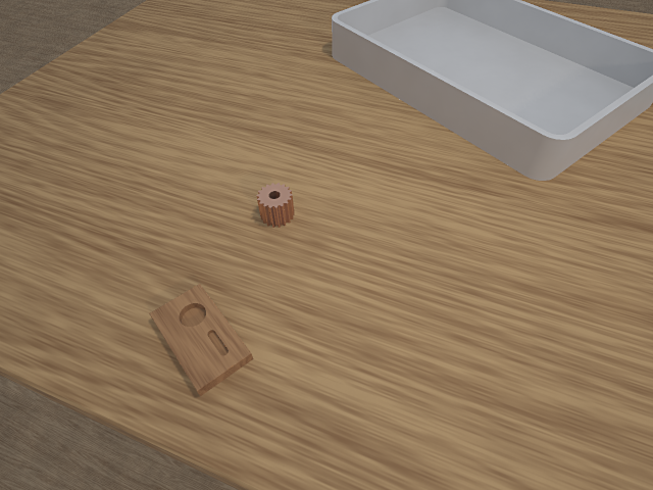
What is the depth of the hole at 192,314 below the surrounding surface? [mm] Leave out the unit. 6
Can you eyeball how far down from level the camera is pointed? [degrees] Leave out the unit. 51
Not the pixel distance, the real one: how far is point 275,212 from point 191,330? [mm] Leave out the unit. 112
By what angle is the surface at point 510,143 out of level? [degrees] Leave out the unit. 90
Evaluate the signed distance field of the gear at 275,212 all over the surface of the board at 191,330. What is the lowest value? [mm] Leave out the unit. 76
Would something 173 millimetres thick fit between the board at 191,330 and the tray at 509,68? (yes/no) Yes
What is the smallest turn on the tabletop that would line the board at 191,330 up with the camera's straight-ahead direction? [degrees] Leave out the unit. 37
